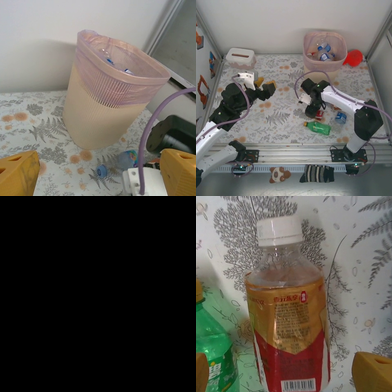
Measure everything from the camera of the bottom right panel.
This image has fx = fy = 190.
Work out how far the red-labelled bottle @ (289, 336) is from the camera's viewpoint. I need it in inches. Roughly 4.9 in.
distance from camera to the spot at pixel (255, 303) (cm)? The depth is 12.3 cm.
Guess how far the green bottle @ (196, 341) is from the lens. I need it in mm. 139 mm, roughly.
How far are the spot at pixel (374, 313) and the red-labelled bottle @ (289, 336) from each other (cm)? It's about 10.9 cm.
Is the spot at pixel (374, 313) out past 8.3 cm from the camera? yes
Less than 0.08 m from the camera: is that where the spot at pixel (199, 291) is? no
